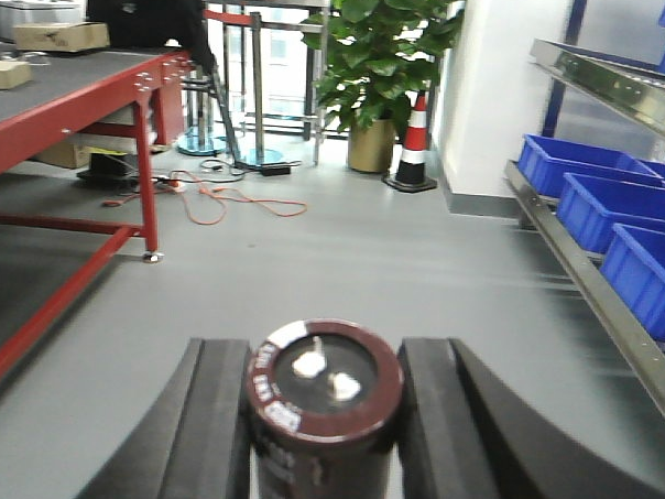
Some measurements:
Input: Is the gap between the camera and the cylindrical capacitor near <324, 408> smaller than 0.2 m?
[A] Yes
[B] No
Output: [A] Yes
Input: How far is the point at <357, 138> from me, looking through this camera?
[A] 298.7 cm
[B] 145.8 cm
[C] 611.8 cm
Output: [A] 298.7 cm
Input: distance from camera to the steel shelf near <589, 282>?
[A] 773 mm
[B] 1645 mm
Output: [B] 1645 mm
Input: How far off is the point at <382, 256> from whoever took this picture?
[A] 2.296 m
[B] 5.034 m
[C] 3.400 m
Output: [A] 2.296 m
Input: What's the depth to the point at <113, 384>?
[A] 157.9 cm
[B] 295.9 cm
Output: [A] 157.9 cm
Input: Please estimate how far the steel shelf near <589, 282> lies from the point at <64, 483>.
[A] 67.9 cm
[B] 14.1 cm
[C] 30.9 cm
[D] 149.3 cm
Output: [D] 149.3 cm
